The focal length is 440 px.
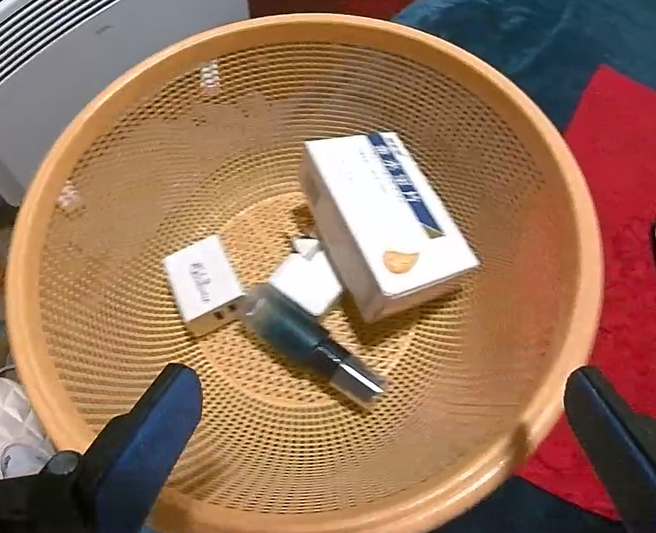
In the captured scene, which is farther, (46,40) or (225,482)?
(46,40)

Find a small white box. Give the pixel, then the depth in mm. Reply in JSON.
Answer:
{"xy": [202, 283], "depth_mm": 238}

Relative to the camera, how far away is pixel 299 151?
0.282m

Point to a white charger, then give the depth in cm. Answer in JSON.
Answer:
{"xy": [305, 285], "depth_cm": 24.5}

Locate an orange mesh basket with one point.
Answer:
[560,227]

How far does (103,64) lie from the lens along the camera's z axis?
0.764 metres

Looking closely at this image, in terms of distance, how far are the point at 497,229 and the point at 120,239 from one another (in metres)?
0.214

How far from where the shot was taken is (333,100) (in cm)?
26.2

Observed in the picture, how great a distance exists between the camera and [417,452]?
0.575 ft

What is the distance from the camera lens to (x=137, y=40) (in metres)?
0.785

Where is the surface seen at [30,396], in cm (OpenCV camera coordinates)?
(-12.1, 5.2, 13.9)

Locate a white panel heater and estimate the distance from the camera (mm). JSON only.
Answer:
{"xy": [85, 21], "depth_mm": 659}

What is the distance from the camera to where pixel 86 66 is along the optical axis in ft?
2.407

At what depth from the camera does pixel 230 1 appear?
2.929 feet

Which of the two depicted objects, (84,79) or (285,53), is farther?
(84,79)

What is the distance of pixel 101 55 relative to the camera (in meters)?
0.745

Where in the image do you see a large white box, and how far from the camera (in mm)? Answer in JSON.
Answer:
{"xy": [386, 223], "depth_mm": 220}

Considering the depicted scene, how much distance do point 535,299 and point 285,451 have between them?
0.144 metres

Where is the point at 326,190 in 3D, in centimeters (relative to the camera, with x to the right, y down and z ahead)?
(-0.1, -4.0, 22.6)

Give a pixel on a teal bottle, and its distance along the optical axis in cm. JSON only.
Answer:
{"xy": [312, 344], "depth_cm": 22.4}

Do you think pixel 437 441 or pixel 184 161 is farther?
pixel 184 161

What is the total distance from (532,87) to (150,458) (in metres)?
0.404

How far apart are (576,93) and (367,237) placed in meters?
0.299
